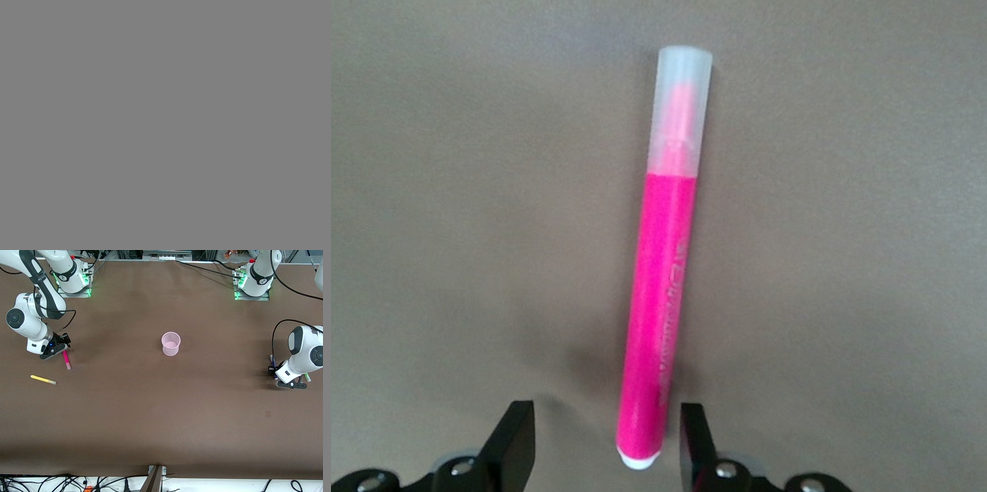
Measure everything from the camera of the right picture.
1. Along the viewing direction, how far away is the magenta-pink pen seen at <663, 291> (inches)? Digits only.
6
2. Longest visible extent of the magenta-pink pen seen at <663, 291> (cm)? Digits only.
13
